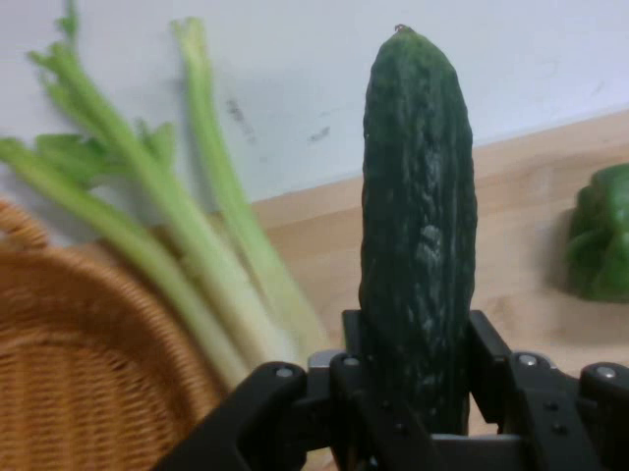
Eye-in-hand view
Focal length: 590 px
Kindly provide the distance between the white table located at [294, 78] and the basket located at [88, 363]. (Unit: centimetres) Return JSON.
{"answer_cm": 22.5}
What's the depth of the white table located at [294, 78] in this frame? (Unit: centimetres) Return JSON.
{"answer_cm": 40.4}
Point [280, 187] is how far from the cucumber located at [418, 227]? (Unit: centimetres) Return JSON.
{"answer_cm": 24.6}
